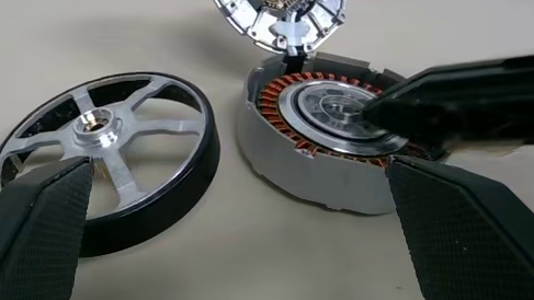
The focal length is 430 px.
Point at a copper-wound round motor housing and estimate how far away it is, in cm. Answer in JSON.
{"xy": [329, 163], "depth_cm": 15.7}
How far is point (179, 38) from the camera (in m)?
0.280
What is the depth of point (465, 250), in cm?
7.2
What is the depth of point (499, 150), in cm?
15.3
